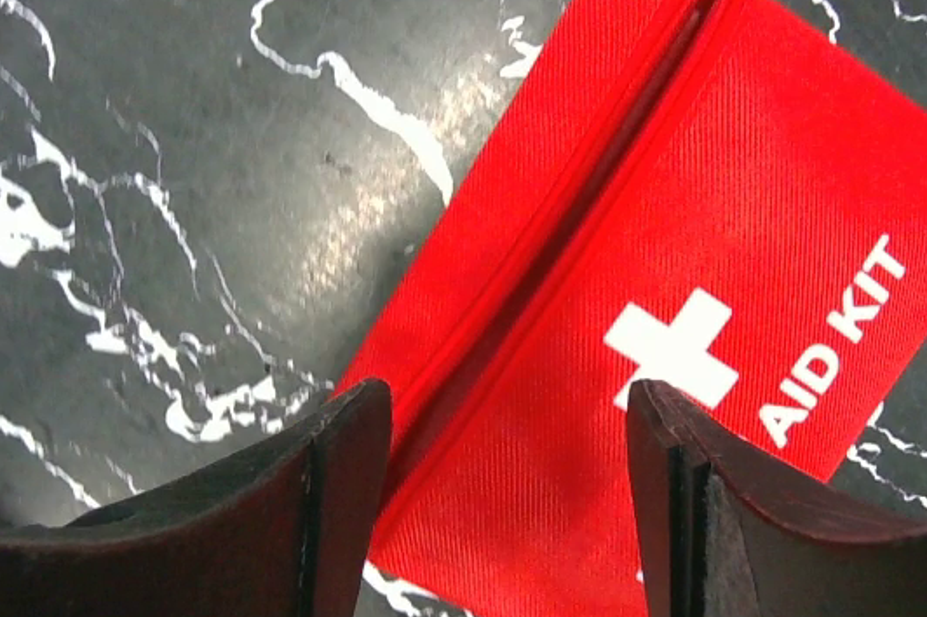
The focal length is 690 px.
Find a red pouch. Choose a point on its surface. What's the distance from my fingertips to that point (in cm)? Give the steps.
Where the fingertips would meet: at (507, 392), depth ≈ 14.9 cm
Red pouch: at (736, 222), depth ≈ 16.8 cm
Ahead = object depth − fingertip depth = 16.8 − 14.9 = 1.9 cm
Right of the fingertips ≈ 5.5 cm
Down from the fingertips ≈ -4.0 cm
Total distance = √(ahead² + right² + down²) = √(1.9² + 5.5² + (-4.0)²) = 7.1 cm
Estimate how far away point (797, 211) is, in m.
0.170
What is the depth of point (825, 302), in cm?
17.6
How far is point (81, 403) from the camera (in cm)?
18.5
